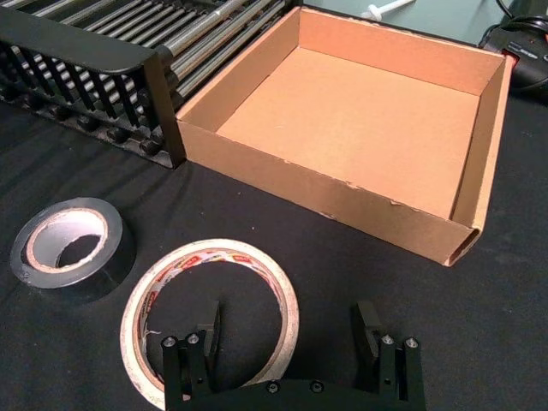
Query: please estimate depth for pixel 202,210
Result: 23.0 cm
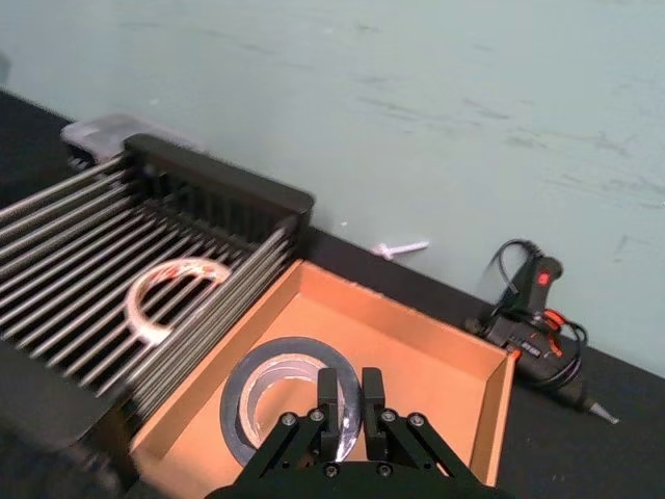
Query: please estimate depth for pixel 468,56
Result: 32.9 cm
